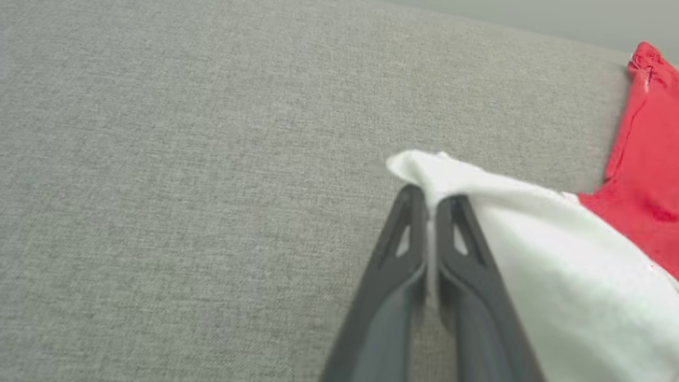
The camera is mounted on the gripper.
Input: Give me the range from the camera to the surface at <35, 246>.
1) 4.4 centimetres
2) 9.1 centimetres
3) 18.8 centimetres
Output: 3) 18.8 centimetres
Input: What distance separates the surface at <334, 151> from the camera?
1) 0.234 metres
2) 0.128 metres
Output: 1) 0.234 metres
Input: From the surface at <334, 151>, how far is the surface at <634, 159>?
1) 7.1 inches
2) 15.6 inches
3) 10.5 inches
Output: 1) 7.1 inches
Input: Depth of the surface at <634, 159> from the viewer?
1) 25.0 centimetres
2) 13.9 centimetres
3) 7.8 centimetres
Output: 1) 25.0 centimetres
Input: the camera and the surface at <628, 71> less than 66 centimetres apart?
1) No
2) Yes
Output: 2) Yes
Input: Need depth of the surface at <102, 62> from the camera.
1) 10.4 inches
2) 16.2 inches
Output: 1) 10.4 inches
